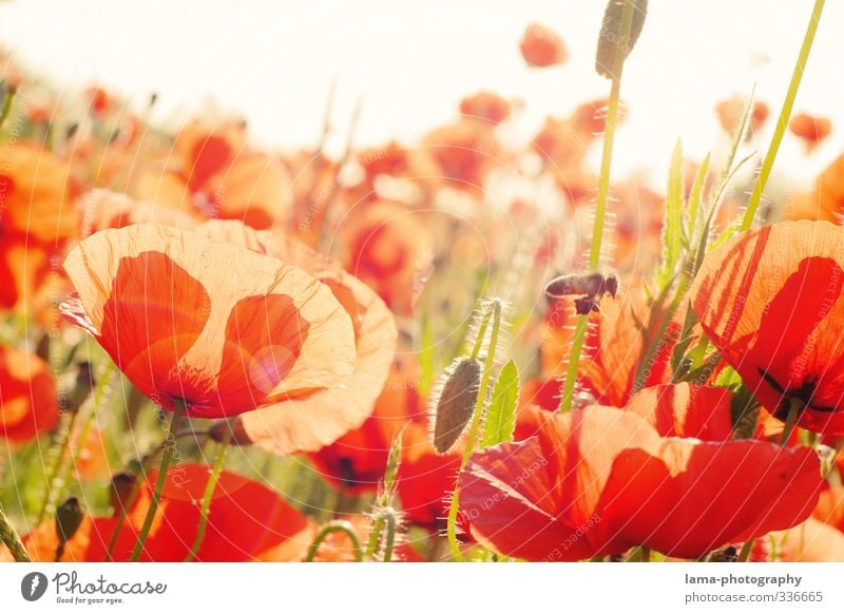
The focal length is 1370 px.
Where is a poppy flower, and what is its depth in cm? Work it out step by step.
Pixel: (631, 488)
Opposite edges: (463, 492), (818, 488)
Size in the image = sqrt((818 - 463)^2 + (492 - 488)^2) = 355 px
Real size ≈ 6.9 cm
Distance from the camera = focal length * real size / size in the image = 1370 * 6.9 / 355 = 26.6 cm
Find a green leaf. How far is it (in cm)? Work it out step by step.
Pixel: (672, 221)
Opposite edges: (664, 289), (678, 141)
Size in the image = sqrt((678 - 664)^2 + (289 - 141)^2) = 149 px
Real size ≈ 3.1 cm
Distance from the camera = focal length * real size / size in the image = 1370 * 3.1 / 149 = 28.5 cm
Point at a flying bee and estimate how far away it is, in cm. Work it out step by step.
Pixel: (583, 289)
Opposite edges: (545, 291), (617, 288)
Size in the image = sqrt((617 - 545)^2 + (291 - 288)^2) = 72 px
Real size ≈ 1.5 cm
Distance from the camera = focal length * real size / size in the image = 1370 * 1.5 / 72 = 28.5 cm
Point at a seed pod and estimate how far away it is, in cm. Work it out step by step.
Pixel: (455, 402)
Opposite edges: (439, 453), (468, 358)
Size in the image = sqrt((468 - 439)^2 + (453 - 358)^2) = 99 px
Real size ≈ 2.1 cm
Distance from the camera = focal length * real size / size in the image = 1370 * 2.1 / 99 = 29.1 cm
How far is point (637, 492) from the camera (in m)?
0.265
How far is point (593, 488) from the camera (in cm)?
26.7
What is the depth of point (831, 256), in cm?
27.7
